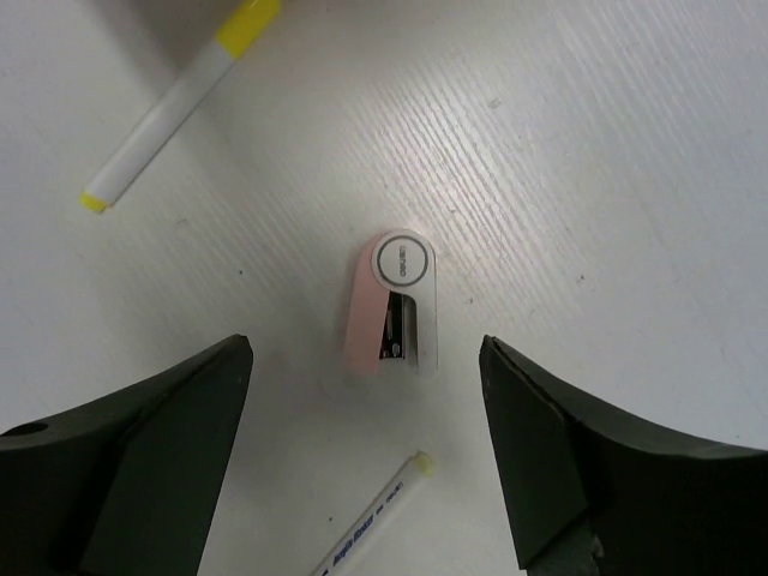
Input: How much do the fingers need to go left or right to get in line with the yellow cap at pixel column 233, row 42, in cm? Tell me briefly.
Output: Should be 5.9 centimetres left.
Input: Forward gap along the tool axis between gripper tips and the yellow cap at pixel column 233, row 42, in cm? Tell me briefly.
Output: 12.9 centimetres from the fingertips.
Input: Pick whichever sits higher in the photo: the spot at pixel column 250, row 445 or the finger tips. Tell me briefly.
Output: In the photo, the finger tips appear higher than the spot at pixel column 250, row 445.
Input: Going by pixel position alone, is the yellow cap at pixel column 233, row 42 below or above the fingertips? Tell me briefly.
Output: In the picture, the yellow cap at pixel column 233, row 42 is above the fingertips.
